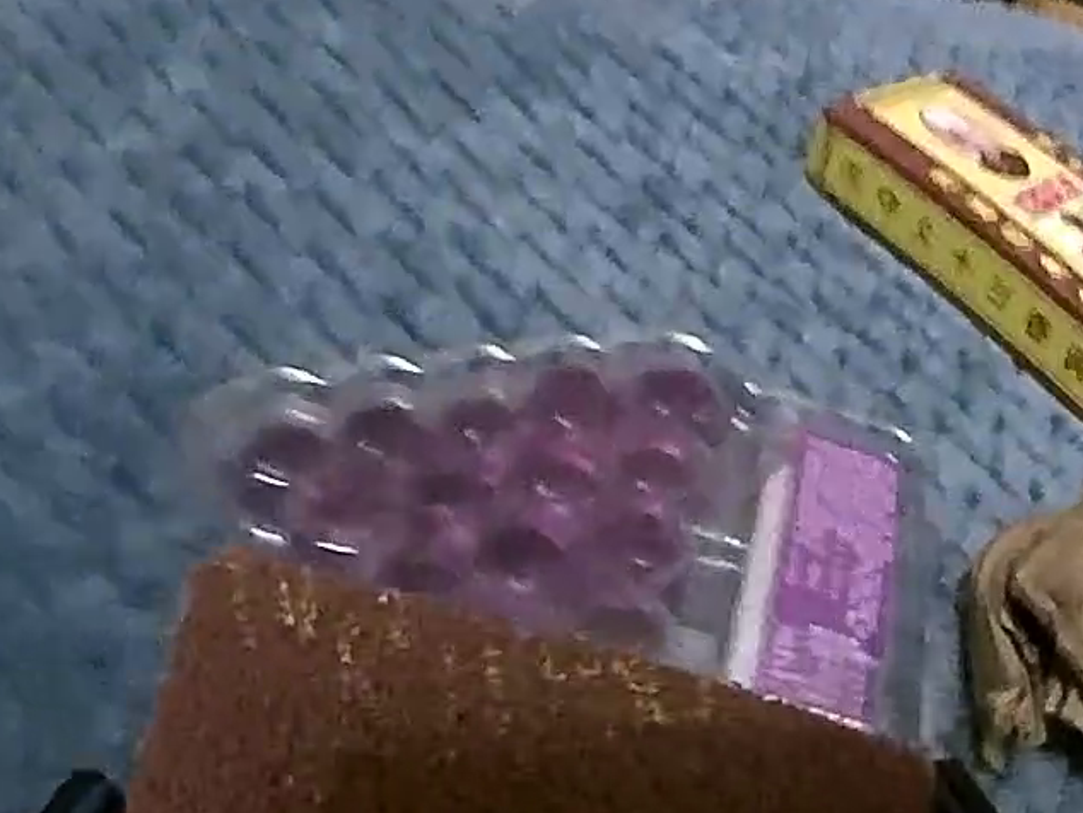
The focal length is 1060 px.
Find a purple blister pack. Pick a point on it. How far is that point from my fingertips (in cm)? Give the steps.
Where the fingertips would meet: pixel (506, 777), depth ≈ 13.1 cm
Purple blister pack: pixel (627, 496), depth ≈ 16.7 cm
Forward = object depth - fingertip depth = 16.7 - 13.1 = 3.6 cm
Right of the fingertips ≈ 1.9 cm
Down from the fingertips ≈ -3.6 cm
Distance = √(forward² + right² + down²) = √(3.6² + 1.9² + (-3.6)²) = 5.4 cm
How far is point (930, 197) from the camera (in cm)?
21.6
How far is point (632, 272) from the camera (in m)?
0.213
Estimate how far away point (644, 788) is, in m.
0.102
